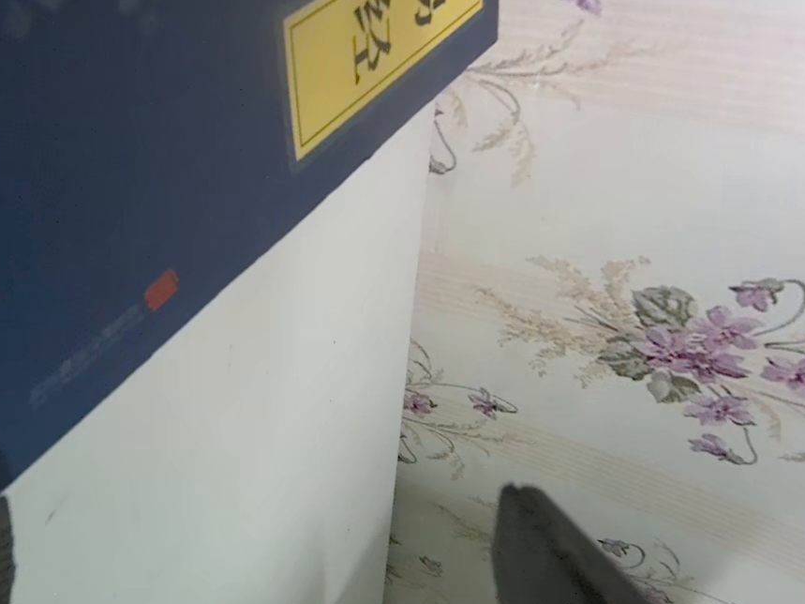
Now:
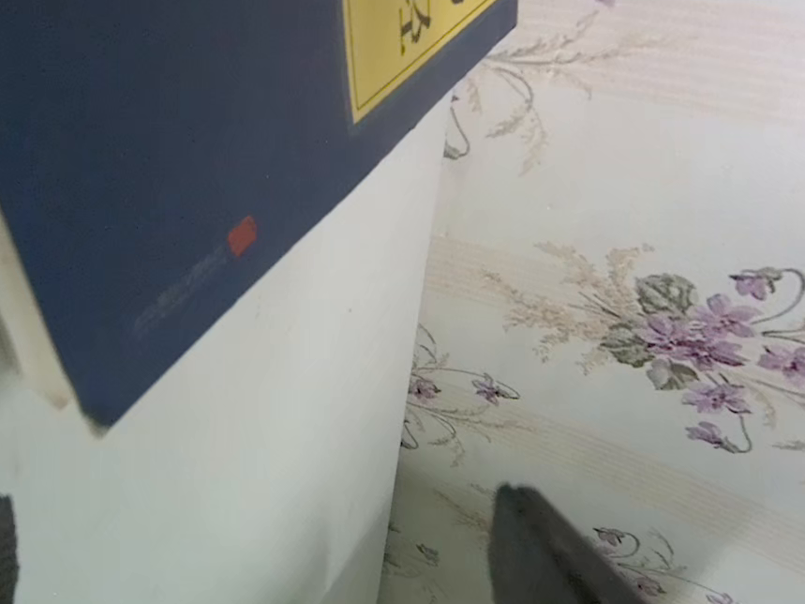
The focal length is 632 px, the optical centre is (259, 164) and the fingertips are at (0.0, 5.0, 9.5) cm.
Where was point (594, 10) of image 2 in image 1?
[580, 19]
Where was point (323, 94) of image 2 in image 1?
[260, 136]
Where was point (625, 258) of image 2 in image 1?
[621, 271]
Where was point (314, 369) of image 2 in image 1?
[296, 401]
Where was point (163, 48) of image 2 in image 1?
[69, 114]
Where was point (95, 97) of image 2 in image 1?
out of view
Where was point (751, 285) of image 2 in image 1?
[752, 297]
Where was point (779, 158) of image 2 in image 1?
[777, 167]
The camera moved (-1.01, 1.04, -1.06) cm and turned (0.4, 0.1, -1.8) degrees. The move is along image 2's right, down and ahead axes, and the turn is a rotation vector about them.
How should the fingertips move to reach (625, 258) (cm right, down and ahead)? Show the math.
Same point in image 1: (621, 271)
Lens distortion: small
With the camera's turn undone = (621, 271) rotated by (-0.4, -0.1, 1.8) degrees = (616, 287)
Parallax in y = 287 - 258 = 29 px
Pixels from centre = 287 - 164 = 123 px
Depth = (focal length * move down - pixels from centre * move ahead) / parallax = (632 * 1.04 - 123 * (-1.06)) / 29 = (657.28 - (-130.38)) / 29 = 787.66 / 29 = 27.2 cm
Right of the camera ≈ 15.8 cm
Down from the camera ≈ 3.8 cm
Offset = (right, down, depth) - fingertips = (15.8, 3.8, 27.2) - (0.0, 5.0, 9.5) = (15.8, -1.2, 17.7) cm
If I closed now, would that point be between the fingertips? no
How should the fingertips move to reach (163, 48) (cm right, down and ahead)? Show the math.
Same point in image 1: (69, 114)
Lens distortion: small
With the camera's turn undone = (69, 114) rotated by (-0.4, -0.1, 1.8) degrees = (69, 112)
Parallax in x = 69 - 163 = -94 px
Pixels from centre = 69 - 259 = -190 px
Depth = (focal length * move right - pixels from centre * move ahead) / parallax = (632 * (-1.01) - (-190) * (-1.06)) / (-94) = (-638.32 - 201.4) / (-94) = -839.72 / (-94) = 8.9 cm
Right of the camera = (x - centre x) * depth / focal length = (163 - 259) * 8.9 / 632 = -1.4 cm
Down from the camera = (y - centre y) * depth / focal length = (48 - 164) * 8.9 / 632 = -1.6 cm
Offset = (right, down, depth) - fingertips = (-1.4, -1.6, 8.9) - (0.0, 5.0, 9.5) = (-1.4, -6.6, -0.6) cm
If I closed now, would that point be between the fingertips? no
